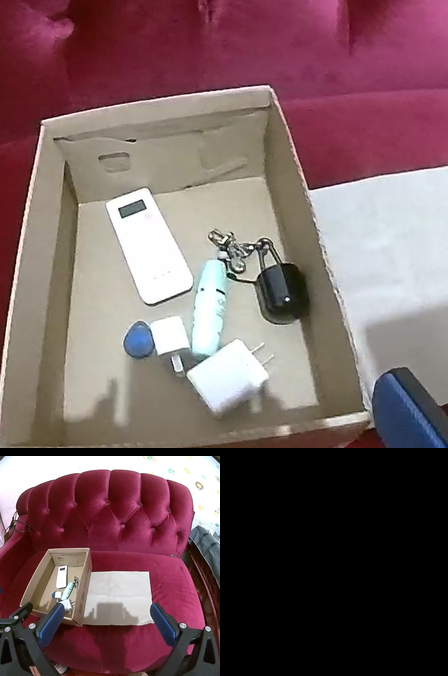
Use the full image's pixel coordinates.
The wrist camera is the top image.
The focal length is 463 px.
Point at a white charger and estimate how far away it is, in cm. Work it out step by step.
Pixel: (229, 377)
Opposite edges: (200, 397), (257, 359)
Apparent span = √((257 − 200)² + (397 − 359)²) = 69 px
True span ≈ 5.1 cm
Distance = focal length × true span ÷ apparent span = 463 × 5.1 ÷ 69 = 34.2 cm
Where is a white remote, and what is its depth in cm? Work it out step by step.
Pixel: (149, 254)
Opposite edges: (124, 256), (172, 236)
Apparent span = √((172 − 124)² + (256 − 236)²) = 52 px
True span ≈ 4.7 cm
Distance = focal length × true span ÷ apparent span = 463 × 4.7 ÷ 52 = 41.8 cm
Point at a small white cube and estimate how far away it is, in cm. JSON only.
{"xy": [170, 334], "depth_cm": 35.7}
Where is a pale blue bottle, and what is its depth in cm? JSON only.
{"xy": [211, 304], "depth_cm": 36.9}
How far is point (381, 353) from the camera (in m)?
0.35
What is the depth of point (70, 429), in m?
0.34
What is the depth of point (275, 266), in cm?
37.5
